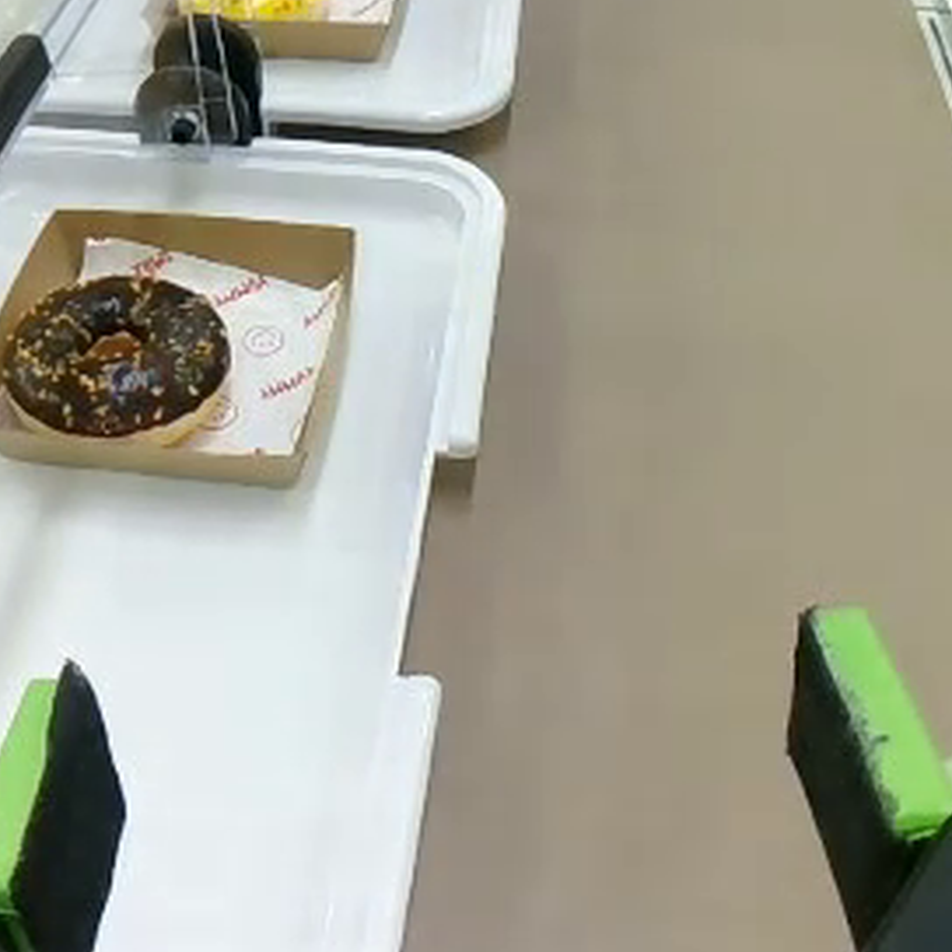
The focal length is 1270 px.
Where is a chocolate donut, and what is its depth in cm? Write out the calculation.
Location: (120, 358)
Endpoints: (9, 351), (229, 366)
Size in the image = sqrt((229 - 9)**2 + (366 - 351)**2) = 221 px
Physical size ~ 9.2 cm
Depth = focal length * physical size / size in the image = 1270 * 9.2 / 221 = 52.9 cm
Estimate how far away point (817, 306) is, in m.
0.558
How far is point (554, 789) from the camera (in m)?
0.402
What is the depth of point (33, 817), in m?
0.114
